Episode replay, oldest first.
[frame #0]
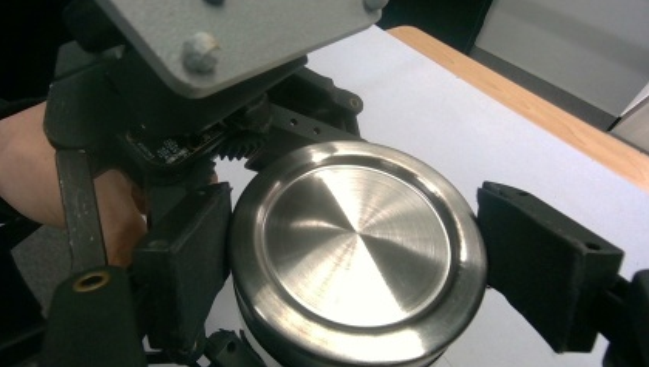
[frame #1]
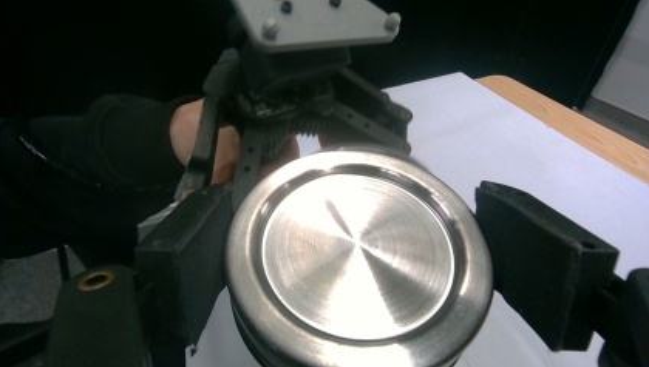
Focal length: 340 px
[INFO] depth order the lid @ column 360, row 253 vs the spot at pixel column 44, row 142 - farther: The spot at pixel column 44, row 142
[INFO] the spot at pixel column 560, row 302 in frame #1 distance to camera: 6.9 cm
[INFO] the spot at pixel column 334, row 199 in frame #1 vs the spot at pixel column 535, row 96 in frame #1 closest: The spot at pixel column 334, row 199 in frame #1
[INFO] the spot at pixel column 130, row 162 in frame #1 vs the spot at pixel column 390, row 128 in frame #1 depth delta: 5.9 cm
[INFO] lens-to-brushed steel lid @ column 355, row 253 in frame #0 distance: 7.8 cm
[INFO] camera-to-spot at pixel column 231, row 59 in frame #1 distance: 15.9 cm
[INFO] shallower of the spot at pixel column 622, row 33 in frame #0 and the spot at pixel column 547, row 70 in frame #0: The spot at pixel column 622, row 33 in frame #0
